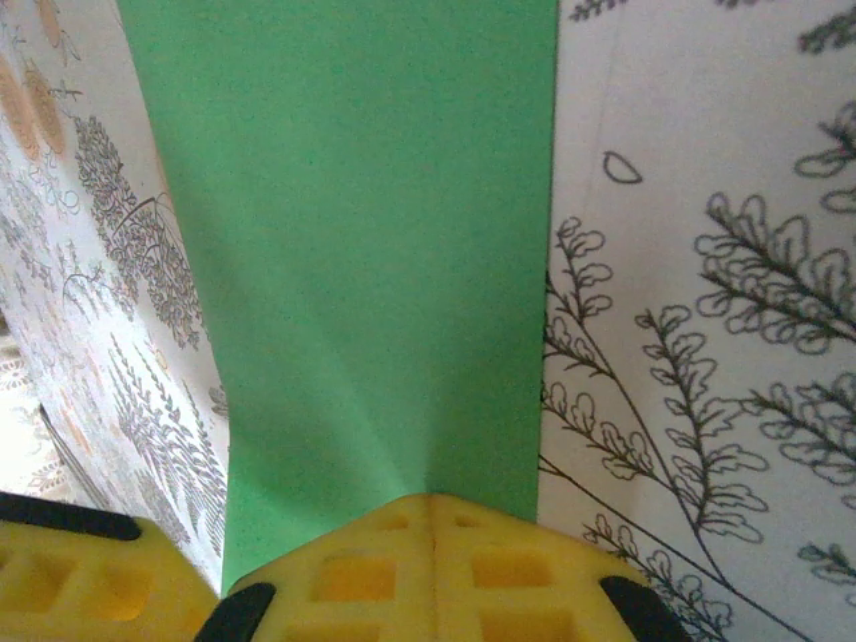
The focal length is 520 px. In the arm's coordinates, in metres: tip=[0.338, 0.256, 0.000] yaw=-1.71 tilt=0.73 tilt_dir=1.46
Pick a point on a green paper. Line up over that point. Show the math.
Green paper: pixel (355, 147)
Spot straight below the gripper: (438, 519)
Gap right in the picture ≈ -0.015 m
Gap up in the picture ≈ 0.063 m
Picture right, in the arm's axes = (cos(yaw), sin(yaw)) = (cos(-1.71), sin(-1.71)) = (-0.139, -0.990)
Picture up, in the arm's axes = (-sin(yaw), cos(yaw)) = (0.990, -0.139)
Move = gap right · picture right + gap up · picture up = -0.015 · (-0.139, -0.990) + 0.063 · (0.990, -0.139) = (0.064, 0.006) m
New position = tip + move = (0.338, 0.256) + (0.064, 0.006) = (0.402, 0.262) m
Length of the move = √(0.064² + 0.006²) = 0.064 m
Already lined up (within 0.02 m)? 0.064 ≥ 0.02, so no
